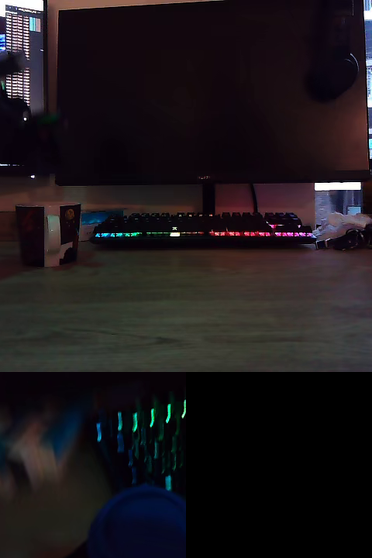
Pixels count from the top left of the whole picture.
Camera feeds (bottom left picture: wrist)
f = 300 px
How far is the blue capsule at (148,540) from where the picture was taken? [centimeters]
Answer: The camera is 8.7 cm from the blue capsule at (148,540).
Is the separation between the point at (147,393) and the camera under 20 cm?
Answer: no
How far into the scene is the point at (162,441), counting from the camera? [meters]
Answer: It's about 0.276 m away.
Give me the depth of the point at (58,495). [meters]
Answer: I'd estimate 0.292 m.
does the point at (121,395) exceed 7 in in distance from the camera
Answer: yes
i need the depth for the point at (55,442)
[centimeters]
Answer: Depth: 28.2 cm.
